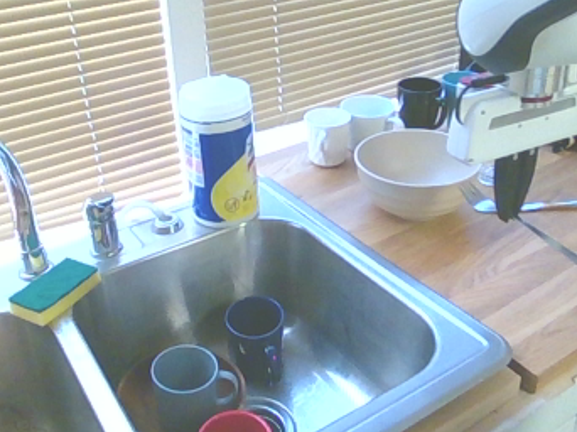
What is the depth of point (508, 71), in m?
0.633
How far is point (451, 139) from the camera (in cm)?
77.0
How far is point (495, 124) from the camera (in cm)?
76.1
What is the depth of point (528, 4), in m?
0.575
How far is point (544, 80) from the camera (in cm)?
73.6
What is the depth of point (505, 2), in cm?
60.1
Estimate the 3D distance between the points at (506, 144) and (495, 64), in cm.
17.8
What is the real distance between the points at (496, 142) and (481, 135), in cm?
2.8
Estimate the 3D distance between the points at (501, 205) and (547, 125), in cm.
11.5
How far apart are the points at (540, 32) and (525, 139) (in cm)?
23.2
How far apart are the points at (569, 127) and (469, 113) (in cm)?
16.4
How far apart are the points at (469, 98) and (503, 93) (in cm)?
4.9
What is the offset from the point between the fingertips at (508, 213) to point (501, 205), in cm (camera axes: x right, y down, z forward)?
-1.1, -1.1, -0.7
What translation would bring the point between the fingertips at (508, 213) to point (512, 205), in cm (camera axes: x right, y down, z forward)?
-0.4, -1.3, -2.0
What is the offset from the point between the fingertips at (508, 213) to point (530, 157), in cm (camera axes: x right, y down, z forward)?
1.4, -7.2, -3.3
